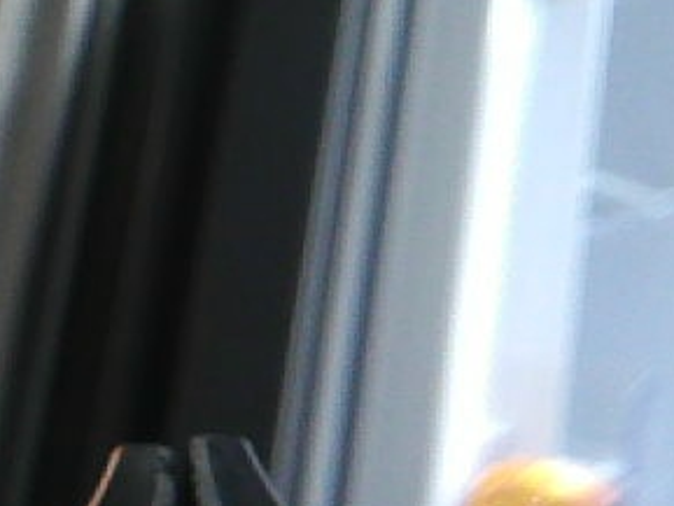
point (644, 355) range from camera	81 centimeters
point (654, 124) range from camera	84 centimeters
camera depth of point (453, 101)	47 centimeters
